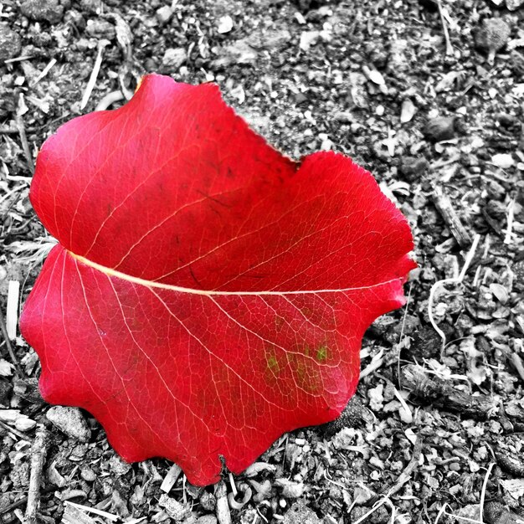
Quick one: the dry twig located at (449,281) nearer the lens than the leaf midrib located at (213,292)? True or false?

False

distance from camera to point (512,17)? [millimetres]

204 mm.

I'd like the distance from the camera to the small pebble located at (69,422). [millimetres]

Looks like 163 mm.

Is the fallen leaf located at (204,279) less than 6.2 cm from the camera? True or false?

False

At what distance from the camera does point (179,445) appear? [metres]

About 0.154 m from the camera.

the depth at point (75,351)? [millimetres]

It's roughly 153 mm from the lens.

